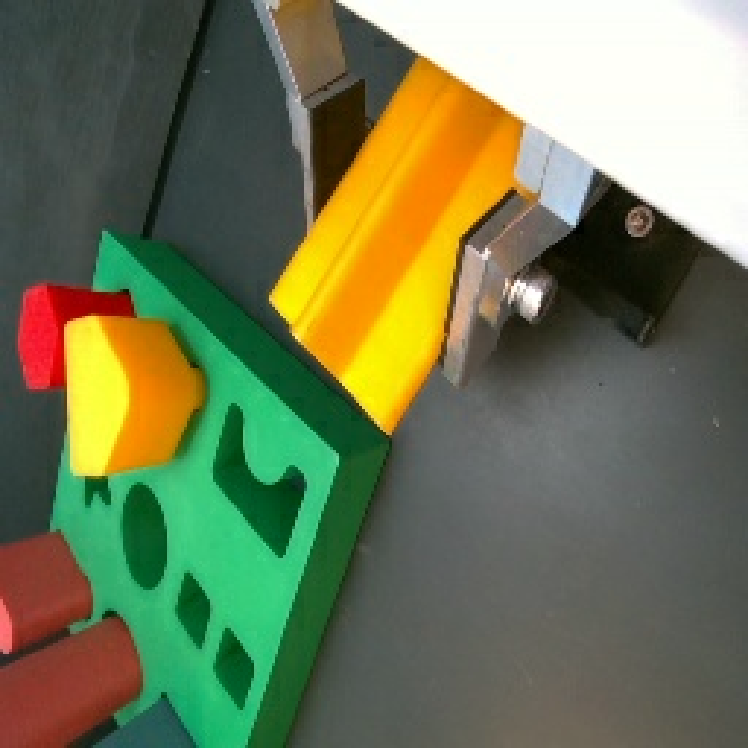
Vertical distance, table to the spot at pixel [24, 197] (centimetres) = 6.9
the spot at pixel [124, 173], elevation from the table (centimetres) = 2.5
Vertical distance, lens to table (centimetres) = 22.5
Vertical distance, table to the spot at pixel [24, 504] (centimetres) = 3.5
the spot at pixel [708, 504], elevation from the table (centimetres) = 0.0
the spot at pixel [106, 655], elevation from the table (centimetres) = 6.7
